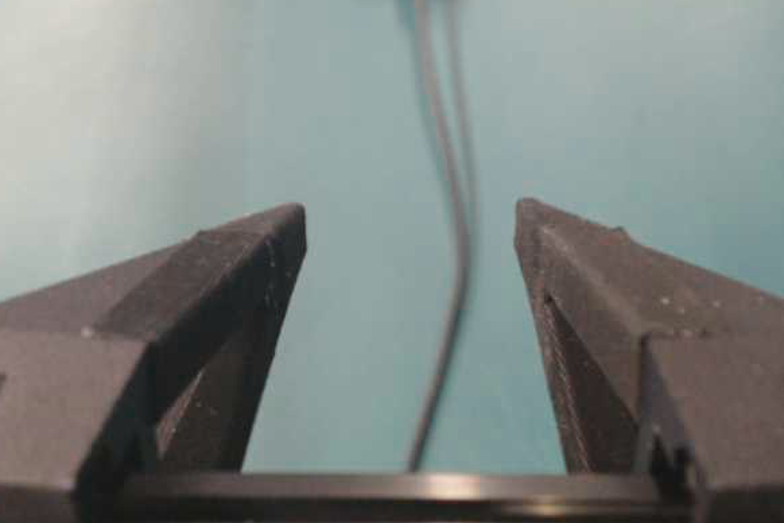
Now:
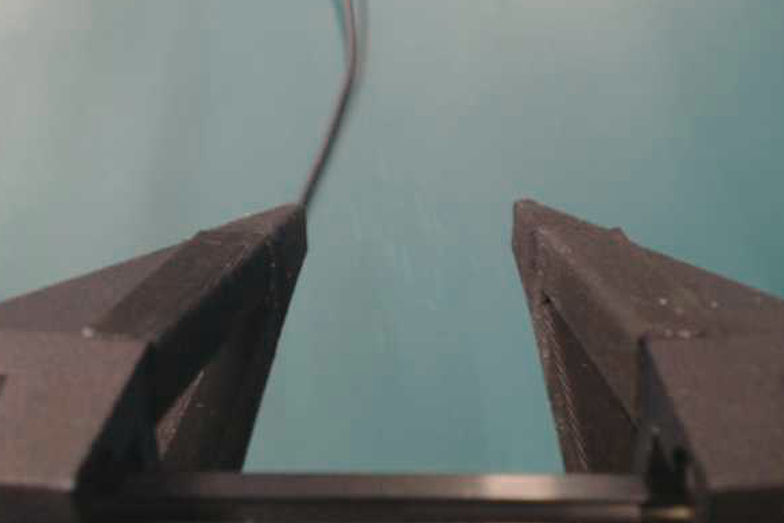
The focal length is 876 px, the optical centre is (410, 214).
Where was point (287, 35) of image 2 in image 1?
[387, 236]
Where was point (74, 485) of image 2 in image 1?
on the gripper
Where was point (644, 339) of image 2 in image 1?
on the gripper
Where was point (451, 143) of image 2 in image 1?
hidden
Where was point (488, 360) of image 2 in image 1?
out of view
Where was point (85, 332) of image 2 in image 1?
on the gripper
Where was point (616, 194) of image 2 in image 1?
out of view
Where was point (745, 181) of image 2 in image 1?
out of view
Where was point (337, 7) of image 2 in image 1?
[440, 193]
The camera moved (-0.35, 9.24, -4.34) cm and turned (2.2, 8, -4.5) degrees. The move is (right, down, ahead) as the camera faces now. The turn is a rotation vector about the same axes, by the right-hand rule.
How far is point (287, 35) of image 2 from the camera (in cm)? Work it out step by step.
Same point in image 1: (387, 236)
Lens distortion: small
Corrected for the turn = (387, 236) rotated by (-2.2, -8, 4.5) degrees = (260, 263)
Shift in y = 263 - 35 = 228 px
Pixels from centre = 263 - 214 = 49 px
Depth = (focal length · move down - pixels from centre · move ahead) / shift = (876 · 9.24 - 49 · (-4.34)) / 228 = (8094.24 - (-212.66)) / 228 = 8306.9 / 228 = 36.4 cm
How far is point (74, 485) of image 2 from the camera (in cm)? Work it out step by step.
Same point in image 1: it moves with the camera, so can't triangulate
Depth by eye ≈ 7.9 cm
